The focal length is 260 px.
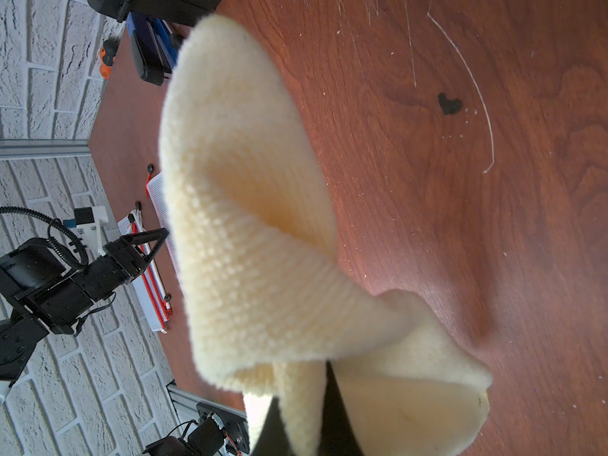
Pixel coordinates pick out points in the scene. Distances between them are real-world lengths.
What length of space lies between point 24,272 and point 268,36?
45.2 centimetres

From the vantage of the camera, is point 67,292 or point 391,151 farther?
point 67,292

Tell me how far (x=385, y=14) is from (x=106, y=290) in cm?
52.8

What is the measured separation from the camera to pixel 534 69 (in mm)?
149

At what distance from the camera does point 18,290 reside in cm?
37.6

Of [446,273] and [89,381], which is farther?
[89,381]

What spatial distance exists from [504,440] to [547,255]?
0.159 meters

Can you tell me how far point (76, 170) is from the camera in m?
0.809

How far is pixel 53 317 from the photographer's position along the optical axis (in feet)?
1.300

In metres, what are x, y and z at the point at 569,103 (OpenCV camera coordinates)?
(0.156, -0.068, 0.143)

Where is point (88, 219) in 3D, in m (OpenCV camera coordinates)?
(-0.405, -0.016, 0.496)

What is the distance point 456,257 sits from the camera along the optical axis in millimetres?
202

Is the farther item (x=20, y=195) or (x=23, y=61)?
(x=20, y=195)

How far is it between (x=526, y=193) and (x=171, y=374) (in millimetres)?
976

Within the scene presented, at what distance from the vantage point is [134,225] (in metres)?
0.639

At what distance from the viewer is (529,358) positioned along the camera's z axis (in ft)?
0.612

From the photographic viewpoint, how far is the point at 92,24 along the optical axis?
49.1cm

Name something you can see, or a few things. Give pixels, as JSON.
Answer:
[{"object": "pale yellow cloth", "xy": [254, 236]}]
